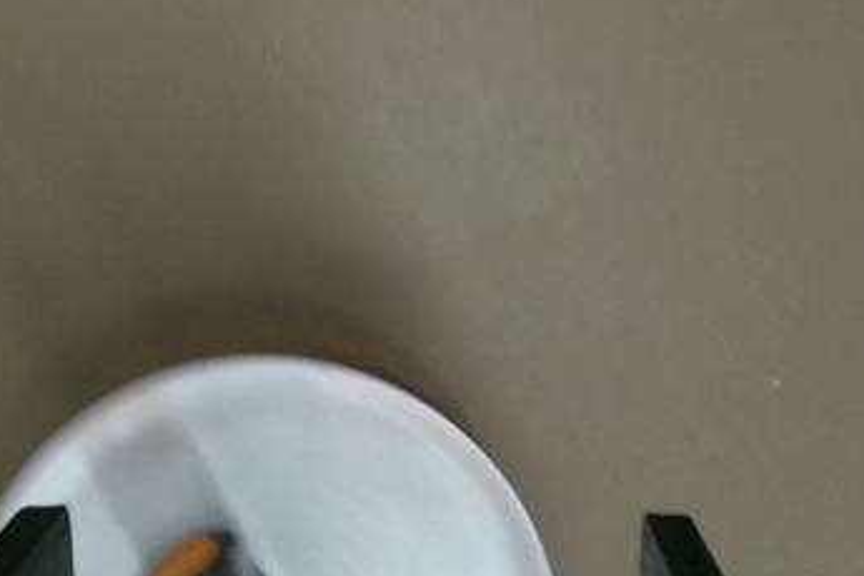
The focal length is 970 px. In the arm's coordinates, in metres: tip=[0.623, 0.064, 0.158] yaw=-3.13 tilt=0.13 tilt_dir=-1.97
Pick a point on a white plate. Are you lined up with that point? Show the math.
White plate: at (399, 549)
Going straight down, the gripper lands at: (368, 376)
Offset right in the picture ~ 0.009 m
Offset up in the picture ~ -0.059 m
Picture right, in the arm's axes = (cos(yaw), sin(yaw)) = (cos(-3.13), sin(-3.13)) = (-1.000, -0.012)
Picture up, in the arm's axes = (-sin(yaw), cos(yaw)) = (0.012, -1.000)
Move = offset right * picture right + offset up * picture up = 0.009 * (-1.000, -0.012) + (-0.059) * (0.012, -1.000) = (-0.010, 0.059) m
New position = tip + move = (0.623, 0.064) + (-0.010, 0.059) = (0.613, 0.123) m
Distance to move = sqrt((-0.010)**2 + 0.059**2) = 0.060 m
Lined up (within 0.02 m)? 0.060 >= 0.02, so no
